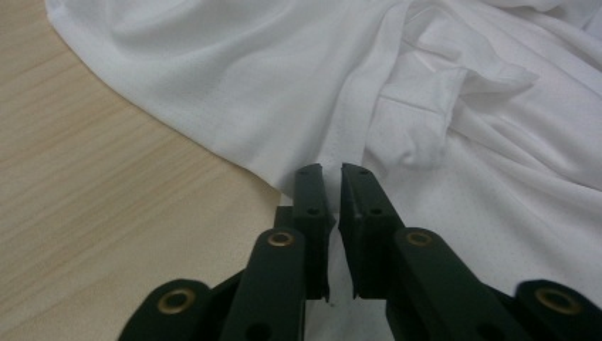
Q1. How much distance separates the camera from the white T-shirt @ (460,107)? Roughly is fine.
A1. 13 centimetres, roughly.

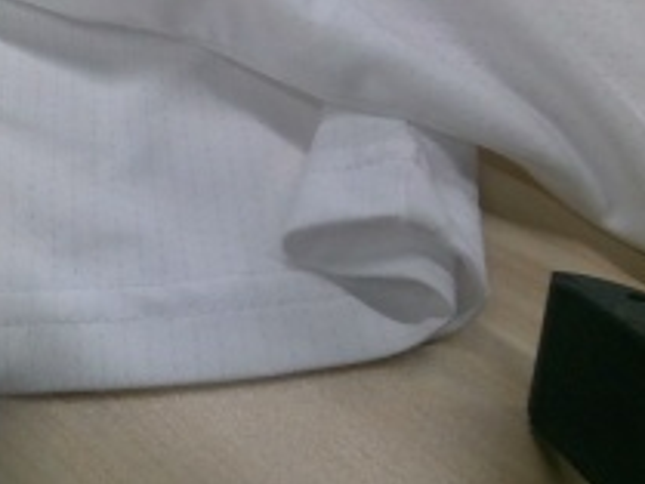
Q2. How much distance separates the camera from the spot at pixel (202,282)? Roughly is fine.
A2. 11 centimetres, roughly.

